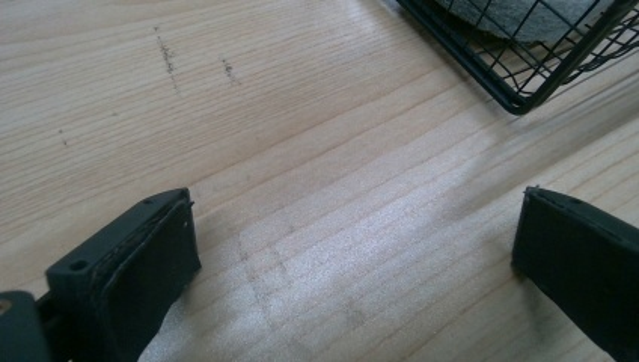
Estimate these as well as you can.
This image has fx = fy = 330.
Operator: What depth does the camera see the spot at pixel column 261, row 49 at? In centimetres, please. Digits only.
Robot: 13.7
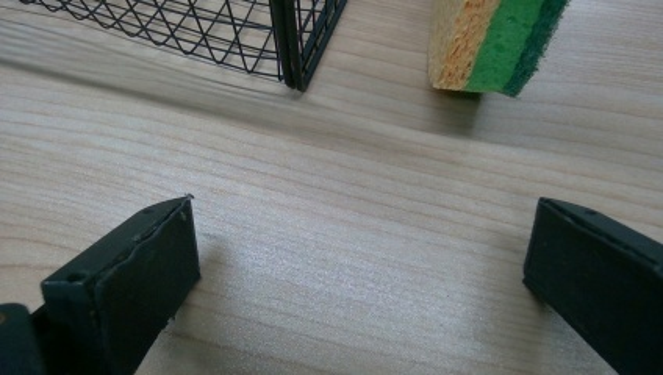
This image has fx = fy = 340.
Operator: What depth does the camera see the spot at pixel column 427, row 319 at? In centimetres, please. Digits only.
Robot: 8.9
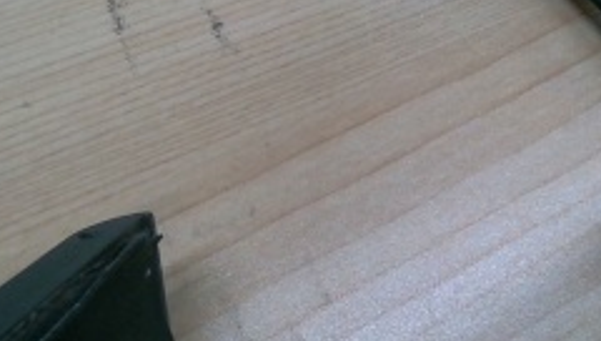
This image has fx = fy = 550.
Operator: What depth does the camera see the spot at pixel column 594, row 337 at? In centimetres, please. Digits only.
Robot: 8.8
